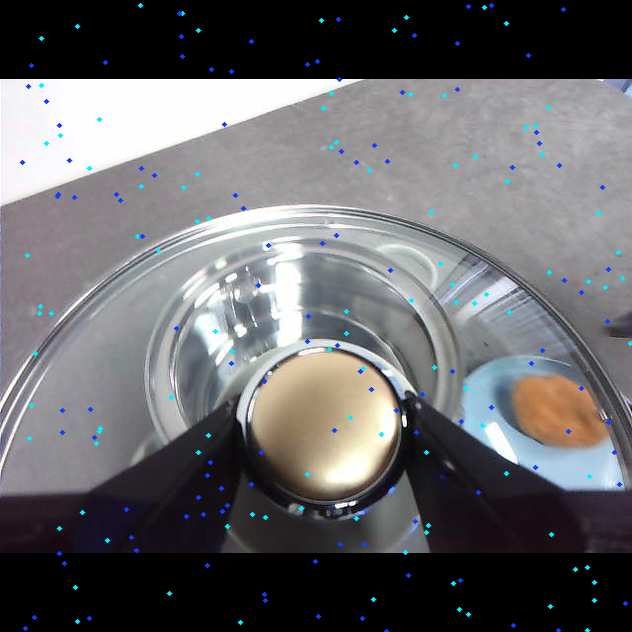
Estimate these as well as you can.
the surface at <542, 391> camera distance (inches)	16.6
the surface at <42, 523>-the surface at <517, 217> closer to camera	surface at <42, 523>
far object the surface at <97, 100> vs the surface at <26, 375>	surface at <97, 100>
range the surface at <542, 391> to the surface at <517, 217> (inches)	12.1
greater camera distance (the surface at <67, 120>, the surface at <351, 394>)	surface at <67, 120>
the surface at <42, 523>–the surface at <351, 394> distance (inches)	2.8
